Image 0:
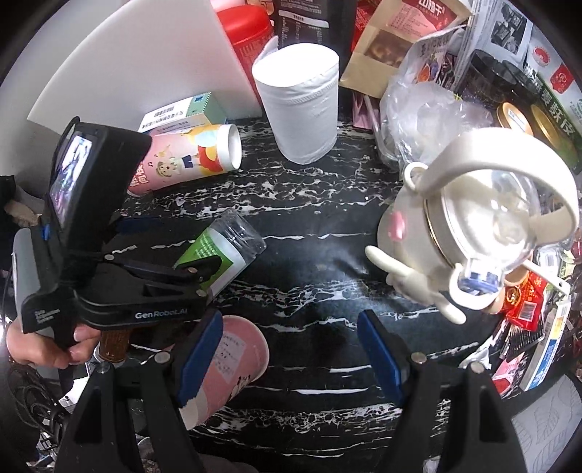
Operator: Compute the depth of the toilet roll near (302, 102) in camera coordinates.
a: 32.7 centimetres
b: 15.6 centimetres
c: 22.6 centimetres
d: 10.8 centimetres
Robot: b
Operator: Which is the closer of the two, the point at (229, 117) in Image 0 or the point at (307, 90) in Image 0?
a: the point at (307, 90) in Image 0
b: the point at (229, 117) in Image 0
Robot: a
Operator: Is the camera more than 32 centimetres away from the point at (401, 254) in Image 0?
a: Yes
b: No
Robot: b
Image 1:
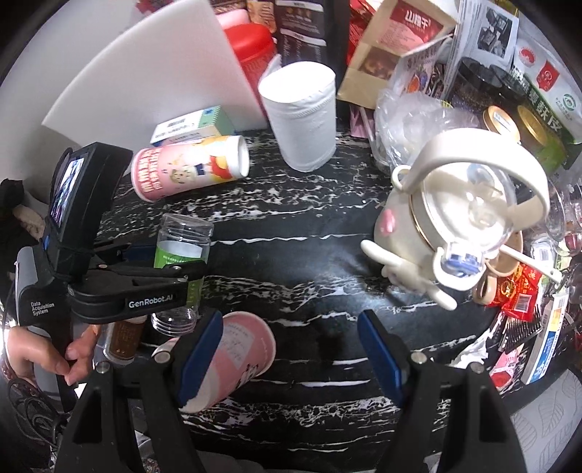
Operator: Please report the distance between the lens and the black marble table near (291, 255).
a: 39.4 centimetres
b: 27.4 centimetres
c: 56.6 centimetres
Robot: b
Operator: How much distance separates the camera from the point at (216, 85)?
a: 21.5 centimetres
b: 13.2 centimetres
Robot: a
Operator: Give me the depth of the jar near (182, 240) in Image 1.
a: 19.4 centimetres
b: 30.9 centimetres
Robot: a
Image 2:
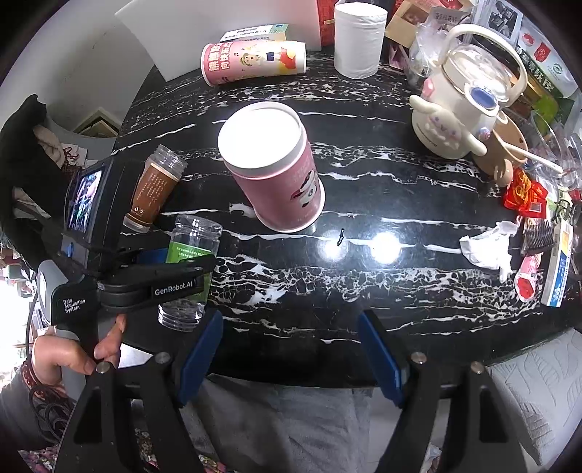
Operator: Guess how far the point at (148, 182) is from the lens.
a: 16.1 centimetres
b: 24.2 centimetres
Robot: b
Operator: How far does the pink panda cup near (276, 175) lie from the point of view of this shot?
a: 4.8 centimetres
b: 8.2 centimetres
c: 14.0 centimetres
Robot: c
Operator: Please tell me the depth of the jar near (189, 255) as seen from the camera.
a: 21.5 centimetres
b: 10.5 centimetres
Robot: a
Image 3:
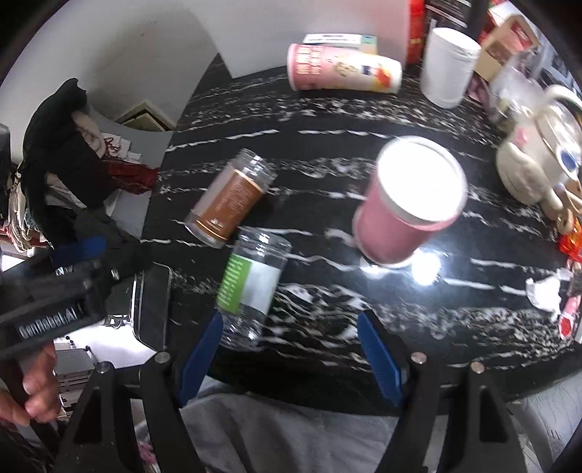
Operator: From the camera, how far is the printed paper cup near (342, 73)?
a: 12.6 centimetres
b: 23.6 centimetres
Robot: b
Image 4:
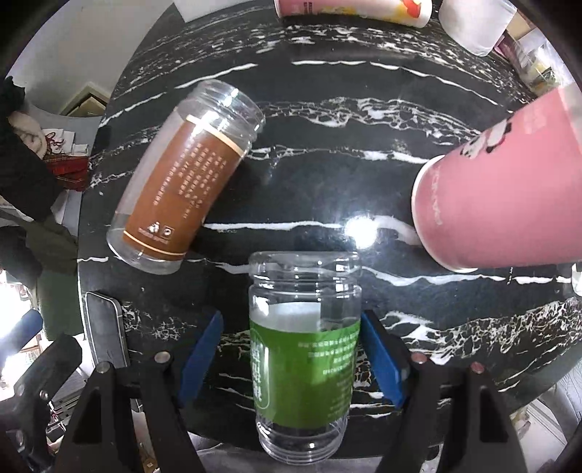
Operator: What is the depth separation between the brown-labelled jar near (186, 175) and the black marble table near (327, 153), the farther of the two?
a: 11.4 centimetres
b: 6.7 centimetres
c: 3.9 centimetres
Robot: c
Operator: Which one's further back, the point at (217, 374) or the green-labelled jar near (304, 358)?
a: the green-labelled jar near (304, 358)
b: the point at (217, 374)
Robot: b
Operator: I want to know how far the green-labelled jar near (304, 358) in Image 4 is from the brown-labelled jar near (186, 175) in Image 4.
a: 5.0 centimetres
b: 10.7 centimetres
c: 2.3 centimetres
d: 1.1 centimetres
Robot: b
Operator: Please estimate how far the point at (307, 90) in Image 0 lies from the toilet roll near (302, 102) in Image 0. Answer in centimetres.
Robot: 1.4 centimetres
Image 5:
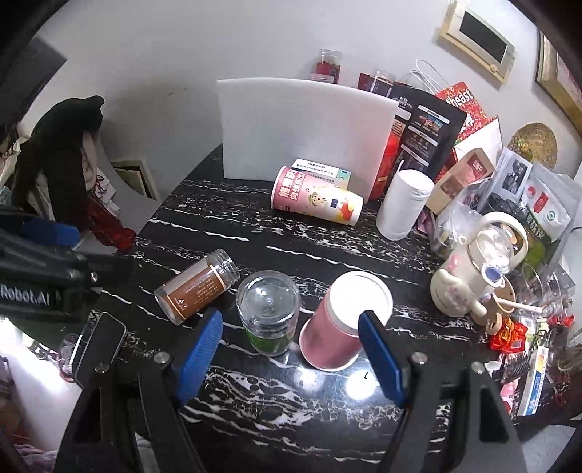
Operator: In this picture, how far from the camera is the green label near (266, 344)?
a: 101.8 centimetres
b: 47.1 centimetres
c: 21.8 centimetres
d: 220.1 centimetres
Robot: c
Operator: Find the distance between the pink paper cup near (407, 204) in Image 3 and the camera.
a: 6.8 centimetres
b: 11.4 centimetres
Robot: b
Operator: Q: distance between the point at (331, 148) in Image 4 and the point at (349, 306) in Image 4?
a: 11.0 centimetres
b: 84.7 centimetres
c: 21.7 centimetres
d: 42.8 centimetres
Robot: a
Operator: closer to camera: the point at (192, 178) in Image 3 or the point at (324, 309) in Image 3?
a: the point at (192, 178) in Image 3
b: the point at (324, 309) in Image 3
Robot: b
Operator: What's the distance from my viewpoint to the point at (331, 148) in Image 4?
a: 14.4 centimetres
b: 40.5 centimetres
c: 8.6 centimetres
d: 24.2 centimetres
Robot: a
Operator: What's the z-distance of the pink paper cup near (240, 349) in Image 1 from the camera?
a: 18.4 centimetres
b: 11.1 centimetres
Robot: a
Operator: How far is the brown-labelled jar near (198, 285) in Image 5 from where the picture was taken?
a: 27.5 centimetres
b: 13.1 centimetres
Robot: a
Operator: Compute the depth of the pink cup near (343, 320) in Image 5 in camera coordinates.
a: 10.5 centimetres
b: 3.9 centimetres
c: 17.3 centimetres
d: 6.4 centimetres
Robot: c
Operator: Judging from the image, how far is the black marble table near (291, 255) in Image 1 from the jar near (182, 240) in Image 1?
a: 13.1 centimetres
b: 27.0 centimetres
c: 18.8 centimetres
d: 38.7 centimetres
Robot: a
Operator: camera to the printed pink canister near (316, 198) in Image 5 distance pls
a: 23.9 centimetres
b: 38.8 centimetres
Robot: b
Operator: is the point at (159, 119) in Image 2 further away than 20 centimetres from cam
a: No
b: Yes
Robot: b
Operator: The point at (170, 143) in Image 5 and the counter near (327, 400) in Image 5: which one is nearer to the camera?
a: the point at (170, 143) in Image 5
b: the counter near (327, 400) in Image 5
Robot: b
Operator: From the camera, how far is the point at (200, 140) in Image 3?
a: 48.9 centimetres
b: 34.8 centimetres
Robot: b
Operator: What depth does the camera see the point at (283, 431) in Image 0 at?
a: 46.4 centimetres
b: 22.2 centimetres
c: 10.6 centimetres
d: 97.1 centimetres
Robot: b
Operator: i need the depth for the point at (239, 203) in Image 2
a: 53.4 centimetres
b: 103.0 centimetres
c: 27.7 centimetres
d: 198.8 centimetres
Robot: c
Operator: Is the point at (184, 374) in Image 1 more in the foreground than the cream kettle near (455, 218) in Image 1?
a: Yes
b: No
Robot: a
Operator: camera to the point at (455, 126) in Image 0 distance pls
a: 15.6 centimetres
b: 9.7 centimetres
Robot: b
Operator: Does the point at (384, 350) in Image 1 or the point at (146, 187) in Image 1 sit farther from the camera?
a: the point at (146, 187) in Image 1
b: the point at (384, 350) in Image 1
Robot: a
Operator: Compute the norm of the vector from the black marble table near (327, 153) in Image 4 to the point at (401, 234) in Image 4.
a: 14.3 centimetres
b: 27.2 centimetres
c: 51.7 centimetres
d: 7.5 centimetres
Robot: d
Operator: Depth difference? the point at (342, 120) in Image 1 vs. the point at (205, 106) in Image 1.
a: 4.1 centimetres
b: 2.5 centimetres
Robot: a
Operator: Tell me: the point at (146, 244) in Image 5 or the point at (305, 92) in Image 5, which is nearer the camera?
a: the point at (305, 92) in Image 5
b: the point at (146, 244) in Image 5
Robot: a
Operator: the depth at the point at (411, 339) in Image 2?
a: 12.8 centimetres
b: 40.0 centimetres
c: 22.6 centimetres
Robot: c
